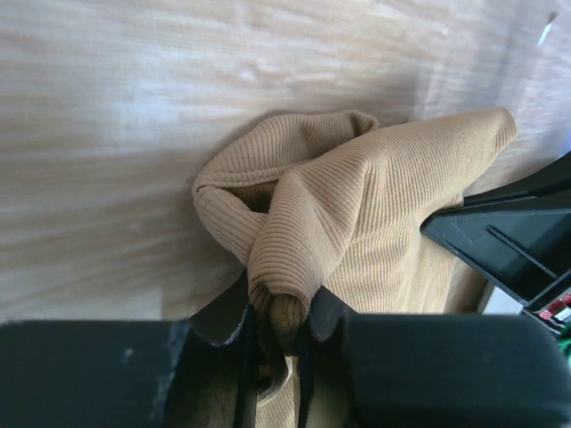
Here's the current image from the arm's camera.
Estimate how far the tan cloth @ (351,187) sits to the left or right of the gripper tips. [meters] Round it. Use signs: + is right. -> 0.03
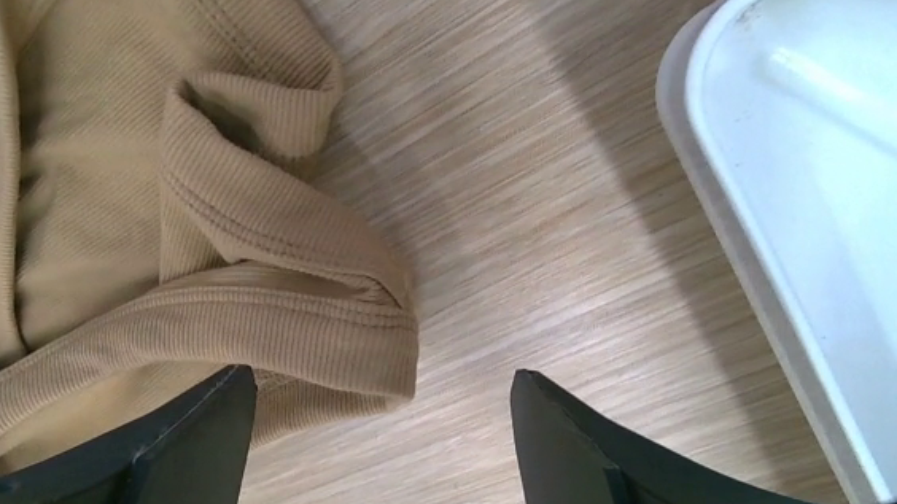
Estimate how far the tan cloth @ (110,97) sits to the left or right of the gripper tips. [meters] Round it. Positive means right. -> -0.08
